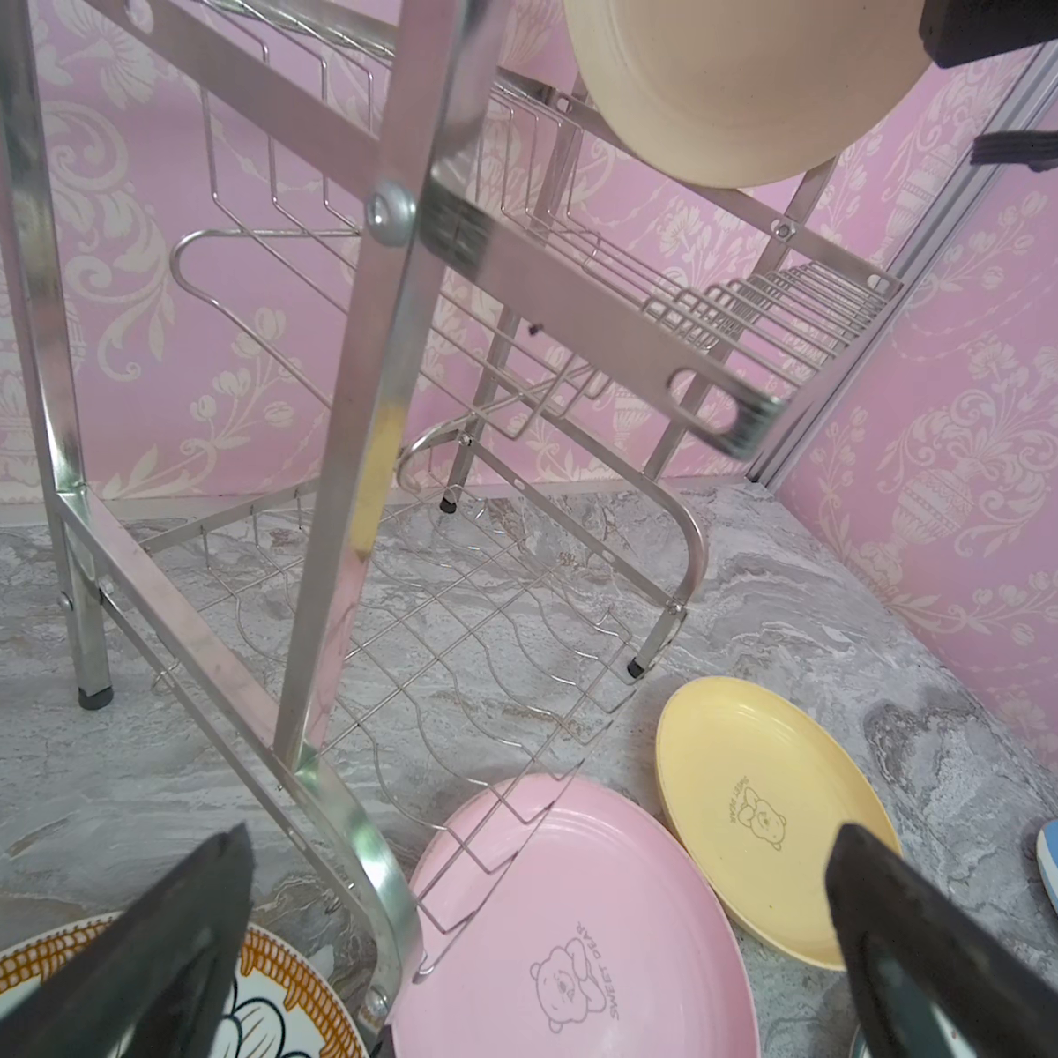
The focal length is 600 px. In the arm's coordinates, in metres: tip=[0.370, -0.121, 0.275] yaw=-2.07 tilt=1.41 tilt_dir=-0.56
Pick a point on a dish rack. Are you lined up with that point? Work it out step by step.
Dish rack: at (431, 611)
Spot straight below the gripper: below the picture
Error right in the picture ≈ 0.011 m
Error up in the picture ≈ 0.302 m
Picture right, in the arm's axes = (cos(yaw), sin(yaw)) = (cos(-2.07), sin(-2.07)) = (-0.479, -0.878)
Picture up, in the arm's axes = (-sin(yaw), cos(yaw)) = (0.878, -0.479)
Move = error right × picture right + error up × picture up = 0.011 × (-0.479, -0.878) + 0.302 × (0.878, -0.479) = (0.260, -0.154) m
Goal = tip + move = (0.370, -0.121) + (0.260, -0.154) = (0.630, -0.275) m
Length of the move = √(0.260² + (-0.154)²) = 0.302 m
Lined up (within 0.02 m)? 0.302 ≥ 0.02, so no
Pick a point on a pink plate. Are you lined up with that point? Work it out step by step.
Pink plate: at (595, 960)
Spot straight below the gripper: below the picture
Error right in the picture ≈ 0.137 m
Error up in the picture ≈ 0.087 m
Picture right, in the arm's axes = (cos(yaw), sin(yaw)) = (cos(-2.07), sin(-2.07)) = (-0.479, -0.878)
Picture up, in the arm's axes = (-sin(yaw), cos(yaw)) = (0.878, -0.479)
Move = error right × picture right + error up × picture up = 0.137 × (-0.479, -0.878) + 0.087 × (0.878, -0.479) = (0.011, -0.162) m
Goal = tip + move = (0.370, -0.121) + (0.011, -0.162) = (0.381, -0.283) m
Length of the move = √(0.011² + (-0.162)²) = 0.162 m
Lined up (within 0.02 m)? 0.162 ≥ 0.02, so no
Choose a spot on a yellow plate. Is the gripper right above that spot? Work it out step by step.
Yellow plate: at (760, 784)
Spot straight below the gripper: below the picture
Error right in the picture ≈ 0.291 m
Error up in the picture ≈ 0.216 m
Picture right, in the arm's axes = (cos(yaw), sin(yaw)) = (cos(-2.07), sin(-2.07)) = (-0.479, -0.878)
Picture up, in the arm's axes = (-sin(yaw), cos(yaw)) = (0.878, -0.479)
Move = error right × picture right + error up × picture up = 0.291 × (-0.479, -0.878) + 0.216 × (0.878, -0.479) = (0.050, -0.359) m
Goal = tip + move = (0.370, -0.121) + (0.050, -0.359) = (0.420, -0.480) m
Length of the move = √(0.050² + (-0.359)²) = 0.362 m
Lined up (within 0.02 m)? 0.362 ≥ 0.02, so no
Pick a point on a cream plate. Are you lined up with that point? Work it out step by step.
Cream plate: at (748, 93)
Spot straight below the gripper: below the picture
Error right in the picture ≈ 0.069 m
Error up in the picture ≈ 0.289 m
Picture right, in the arm's axes = (cos(yaw), sin(yaw)) = (cos(-2.07), sin(-2.07)) = (-0.479, -0.878)
Picture up, in the arm's axes = (-sin(yaw), cos(yaw)) = (0.878, -0.479)
Move = error right × picture right + error up × picture up = 0.069 × (-0.479, -0.878) + 0.289 × (0.878, -0.479) = (0.221, -0.199) m
Goal = tip + move = (0.370, -0.121) + (0.221, -0.199) = (0.591, -0.320) m
Length of the move = √(0.221² + (-0.199)²) = 0.297 m
Lined up (within 0.02 m)? 0.297 ≥ 0.02, so no
